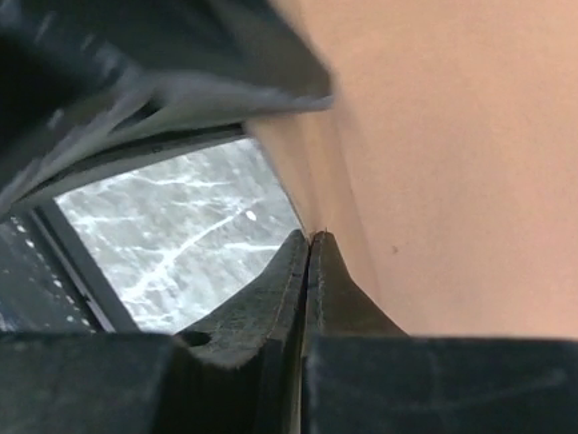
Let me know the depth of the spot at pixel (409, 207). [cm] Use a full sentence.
Measured from the camera, the spot at pixel (409, 207) is 18.8 cm away.
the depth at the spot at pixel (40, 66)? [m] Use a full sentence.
The spot at pixel (40, 66) has a depth from the camera of 0.064 m.
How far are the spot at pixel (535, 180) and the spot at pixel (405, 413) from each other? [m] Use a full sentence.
A straight line from the spot at pixel (535, 180) to the spot at pixel (405, 413) would be 0.199 m long.
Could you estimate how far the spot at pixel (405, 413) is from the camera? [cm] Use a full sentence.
The spot at pixel (405, 413) lies at roughly 3.1 cm from the camera.
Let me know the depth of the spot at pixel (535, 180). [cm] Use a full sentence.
In camera coordinates, the spot at pixel (535, 180) has a depth of 20.5 cm.
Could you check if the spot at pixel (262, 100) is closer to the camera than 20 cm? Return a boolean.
True
